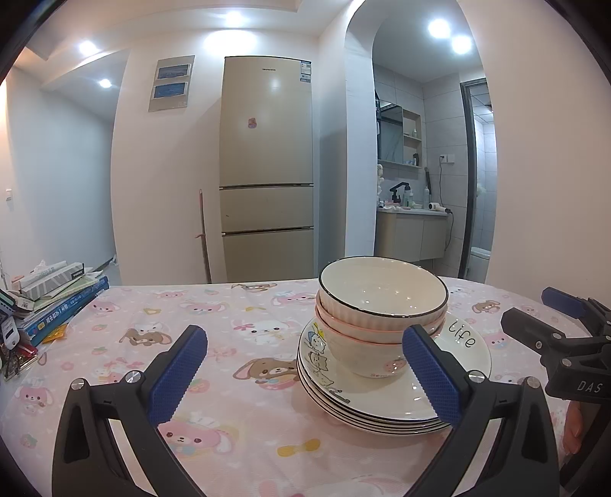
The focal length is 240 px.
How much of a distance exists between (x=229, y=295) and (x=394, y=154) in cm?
198.0

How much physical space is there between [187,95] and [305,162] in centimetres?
111.6

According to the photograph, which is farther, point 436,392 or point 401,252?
point 401,252

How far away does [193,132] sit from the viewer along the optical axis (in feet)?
4.547

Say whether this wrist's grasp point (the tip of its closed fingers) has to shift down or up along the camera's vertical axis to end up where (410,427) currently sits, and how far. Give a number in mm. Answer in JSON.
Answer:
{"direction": "down", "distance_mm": 83}

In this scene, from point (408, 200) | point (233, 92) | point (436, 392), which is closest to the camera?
point (436, 392)

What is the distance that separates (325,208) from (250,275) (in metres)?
0.813

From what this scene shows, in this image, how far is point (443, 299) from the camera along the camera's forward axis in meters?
0.167

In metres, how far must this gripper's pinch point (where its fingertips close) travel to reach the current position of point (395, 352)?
0.076

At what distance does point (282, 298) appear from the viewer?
1.408 feet

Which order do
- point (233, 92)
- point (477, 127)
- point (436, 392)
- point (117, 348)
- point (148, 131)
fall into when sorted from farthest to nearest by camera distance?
1. point (477, 127)
2. point (148, 131)
3. point (233, 92)
4. point (117, 348)
5. point (436, 392)

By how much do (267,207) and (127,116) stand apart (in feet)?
4.658

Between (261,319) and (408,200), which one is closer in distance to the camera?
(261,319)

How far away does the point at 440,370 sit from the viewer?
69mm

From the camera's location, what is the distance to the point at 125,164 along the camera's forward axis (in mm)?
1267

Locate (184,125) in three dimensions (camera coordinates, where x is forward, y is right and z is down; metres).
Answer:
(1.349, -0.882, -0.960)

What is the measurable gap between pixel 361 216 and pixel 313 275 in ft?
1.671

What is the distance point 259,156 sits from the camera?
114.6 cm

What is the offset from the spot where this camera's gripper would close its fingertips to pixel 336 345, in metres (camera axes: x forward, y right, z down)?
(0.043, 0.024, 0.033)

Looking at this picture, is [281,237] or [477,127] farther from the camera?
[477,127]

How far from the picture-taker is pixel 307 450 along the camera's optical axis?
0.465 ft

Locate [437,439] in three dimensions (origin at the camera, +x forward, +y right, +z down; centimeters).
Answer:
(13.3, 11.4, 15.7)

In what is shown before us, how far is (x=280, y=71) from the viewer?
40.64 inches

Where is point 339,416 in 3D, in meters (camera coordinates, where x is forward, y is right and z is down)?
(0.146, 0.026, 0.118)

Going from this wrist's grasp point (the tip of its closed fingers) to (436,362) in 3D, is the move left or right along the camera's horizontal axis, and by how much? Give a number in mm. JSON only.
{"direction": "right", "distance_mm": 50}

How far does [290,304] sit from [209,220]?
4.477ft

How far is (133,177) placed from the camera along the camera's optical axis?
4.330ft
